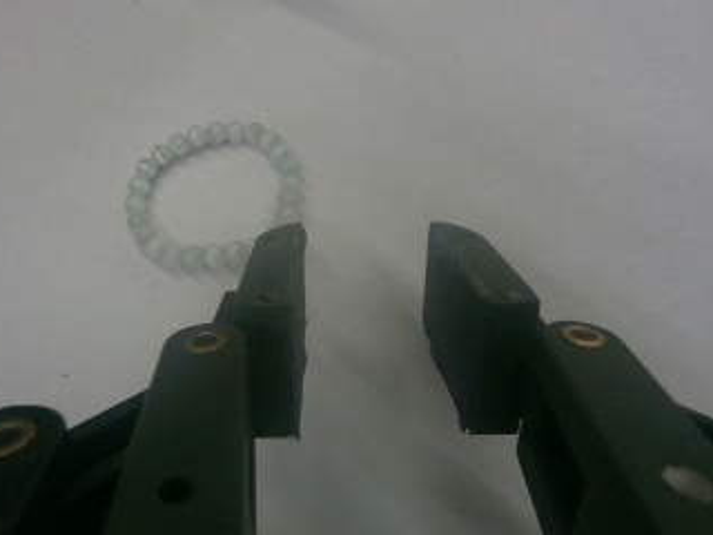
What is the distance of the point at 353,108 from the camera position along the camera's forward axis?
14.6 cm

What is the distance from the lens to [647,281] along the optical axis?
0.122m

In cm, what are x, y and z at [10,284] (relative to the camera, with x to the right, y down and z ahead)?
(-9.4, 0.5, 12.6)

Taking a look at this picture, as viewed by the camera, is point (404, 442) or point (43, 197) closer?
point (404, 442)

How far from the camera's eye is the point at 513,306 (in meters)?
0.072

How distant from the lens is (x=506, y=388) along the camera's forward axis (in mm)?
75

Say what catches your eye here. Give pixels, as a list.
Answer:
- pale bead bracelet [210, 195]

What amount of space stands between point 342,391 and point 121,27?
146 millimetres

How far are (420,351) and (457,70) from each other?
3.51 inches

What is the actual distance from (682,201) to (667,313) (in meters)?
0.032

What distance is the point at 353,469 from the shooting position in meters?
0.106

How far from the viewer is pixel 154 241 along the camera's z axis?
0.127 meters

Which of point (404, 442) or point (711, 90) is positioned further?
point (711, 90)

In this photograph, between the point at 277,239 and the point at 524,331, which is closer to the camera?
the point at 524,331

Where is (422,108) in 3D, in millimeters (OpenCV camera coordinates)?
(19, -47, 145)

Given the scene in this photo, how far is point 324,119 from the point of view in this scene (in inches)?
5.69

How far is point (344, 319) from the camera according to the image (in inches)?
4.71

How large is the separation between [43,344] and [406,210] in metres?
0.100
